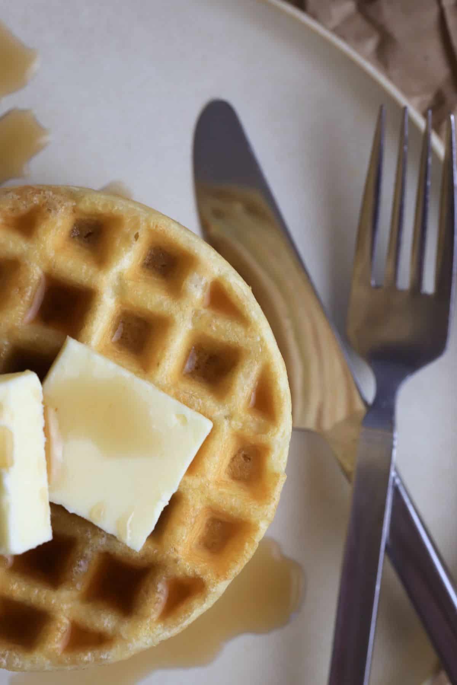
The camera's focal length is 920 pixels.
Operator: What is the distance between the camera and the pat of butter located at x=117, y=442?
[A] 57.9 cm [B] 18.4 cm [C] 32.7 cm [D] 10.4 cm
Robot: B
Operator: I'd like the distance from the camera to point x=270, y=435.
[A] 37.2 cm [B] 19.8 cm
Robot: B
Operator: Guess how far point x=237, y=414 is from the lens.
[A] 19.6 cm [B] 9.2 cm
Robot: A
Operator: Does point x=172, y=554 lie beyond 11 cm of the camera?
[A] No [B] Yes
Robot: B
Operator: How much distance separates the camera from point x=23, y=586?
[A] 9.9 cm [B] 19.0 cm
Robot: B
